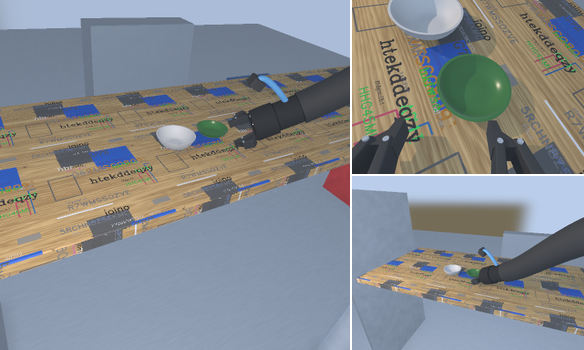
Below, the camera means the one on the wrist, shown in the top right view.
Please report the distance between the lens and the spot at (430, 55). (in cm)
about 18 cm
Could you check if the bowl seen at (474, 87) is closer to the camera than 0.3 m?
yes
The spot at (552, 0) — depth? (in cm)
about 30 cm
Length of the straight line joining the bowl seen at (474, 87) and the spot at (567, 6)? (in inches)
about 12 in
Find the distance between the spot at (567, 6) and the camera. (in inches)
about 12 in
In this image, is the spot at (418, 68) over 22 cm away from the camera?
no
